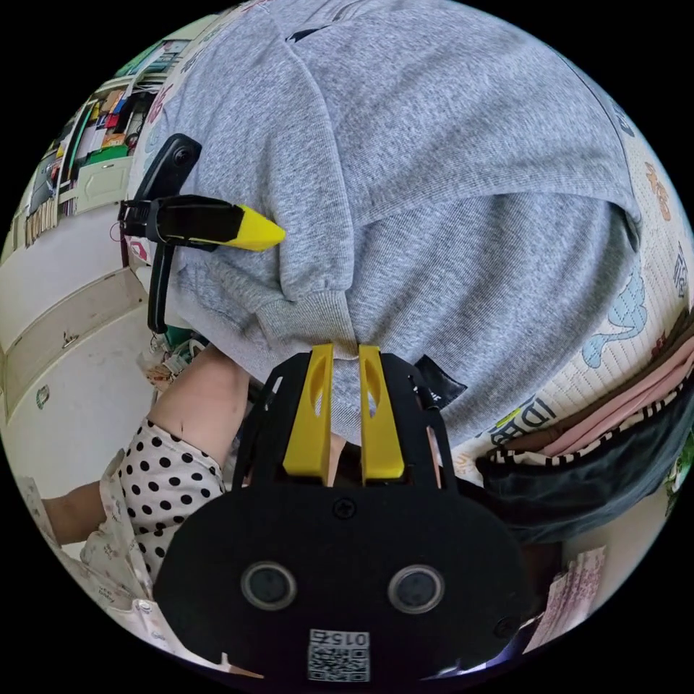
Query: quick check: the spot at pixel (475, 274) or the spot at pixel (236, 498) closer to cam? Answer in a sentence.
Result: Of the two, the spot at pixel (475, 274) and the spot at pixel (236, 498), the one nearest the camera is the spot at pixel (236, 498).
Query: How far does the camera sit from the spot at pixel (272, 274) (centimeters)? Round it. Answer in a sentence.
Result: The camera is separated from the spot at pixel (272, 274) by 17 cm.
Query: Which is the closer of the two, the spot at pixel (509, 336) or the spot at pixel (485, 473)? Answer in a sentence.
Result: From the camera's viewpoint, the closer of the spot at pixel (509, 336) and the spot at pixel (485, 473) is the spot at pixel (509, 336).
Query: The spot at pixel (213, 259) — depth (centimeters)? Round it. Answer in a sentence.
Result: The spot at pixel (213, 259) sits 16 cm from the camera.
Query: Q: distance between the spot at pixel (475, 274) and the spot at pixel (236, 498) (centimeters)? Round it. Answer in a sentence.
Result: The spot at pixel (236, 498) lies at a distance from the spot at pixel (475, 274) of about 17 cm.
